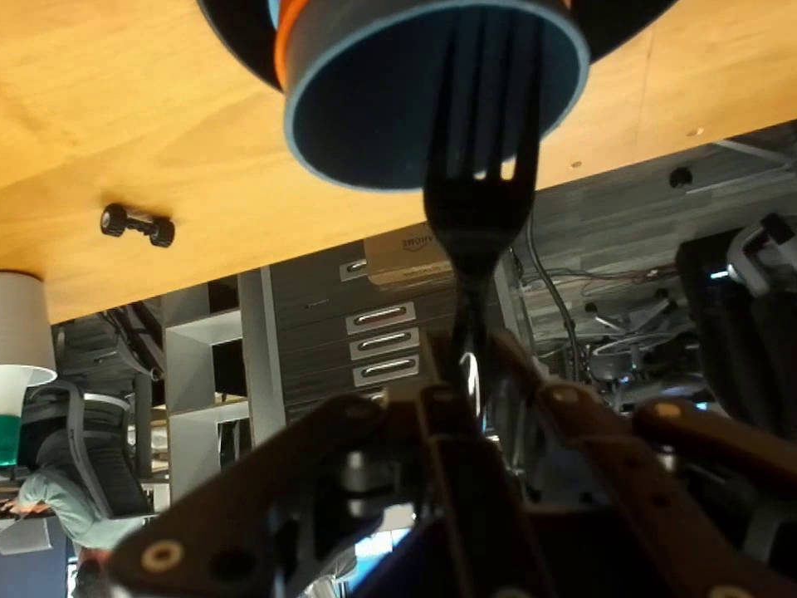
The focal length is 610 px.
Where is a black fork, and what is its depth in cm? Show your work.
Position in the image: (476, 206)
Edge pixels: (424, 208), (524, 223)
Size in pixels = sqrt((524 - 424)**2 + (223 - 208)**2) = 101 px
Real size ~ 2.6 cm
Depth = focal length * real size / size in pixels = 610 * 2.6 / 101 = 15.7 cm
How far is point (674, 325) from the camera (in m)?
3.627
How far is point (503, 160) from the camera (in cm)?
15.9
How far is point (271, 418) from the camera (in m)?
1.691
